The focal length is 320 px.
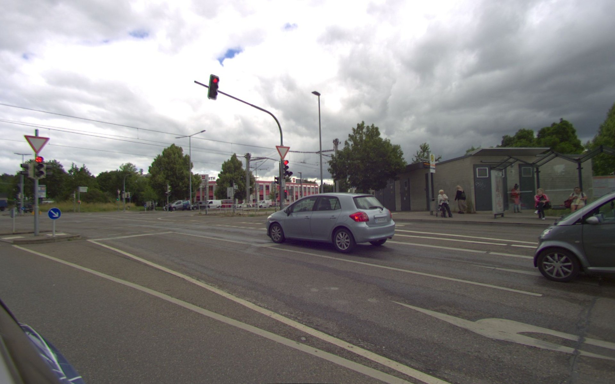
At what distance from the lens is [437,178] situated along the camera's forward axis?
74.3ft

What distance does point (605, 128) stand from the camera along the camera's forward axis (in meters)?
27.1

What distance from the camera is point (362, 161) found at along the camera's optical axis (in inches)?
977

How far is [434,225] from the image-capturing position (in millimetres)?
13434

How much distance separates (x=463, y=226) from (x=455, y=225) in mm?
602

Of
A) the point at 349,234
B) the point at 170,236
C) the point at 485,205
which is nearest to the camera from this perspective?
the point at 349,234

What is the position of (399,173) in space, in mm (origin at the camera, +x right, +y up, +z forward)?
(8673, 1518, 28738)

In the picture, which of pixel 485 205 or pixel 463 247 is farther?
pixel 485 205

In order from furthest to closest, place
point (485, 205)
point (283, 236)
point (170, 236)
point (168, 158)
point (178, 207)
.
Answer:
point (168, 158)
point (178, 207)
point (485, 205)
point (170, 236)
point (283, 236)

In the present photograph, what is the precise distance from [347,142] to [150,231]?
55.0 feet

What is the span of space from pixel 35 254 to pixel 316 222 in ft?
24.6

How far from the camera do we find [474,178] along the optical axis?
62.9 feet

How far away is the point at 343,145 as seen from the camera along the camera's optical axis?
26.3 metres

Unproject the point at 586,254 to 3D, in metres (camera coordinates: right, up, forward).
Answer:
(4.41, -0.97, 4.97)

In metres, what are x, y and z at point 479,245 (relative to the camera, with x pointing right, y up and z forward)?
(4.58, -1.38, 8.28)

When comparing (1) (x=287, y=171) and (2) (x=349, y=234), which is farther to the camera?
(1) (x=287, y=171)

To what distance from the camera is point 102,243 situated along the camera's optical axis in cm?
1043

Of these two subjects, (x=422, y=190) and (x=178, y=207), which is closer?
(x=422, y=190)

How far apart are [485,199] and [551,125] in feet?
83.7

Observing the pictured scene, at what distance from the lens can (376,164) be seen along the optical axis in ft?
81.3

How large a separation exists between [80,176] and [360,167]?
72.2 meters

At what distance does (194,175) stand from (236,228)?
175 ft

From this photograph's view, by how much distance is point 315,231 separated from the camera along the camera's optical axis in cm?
870
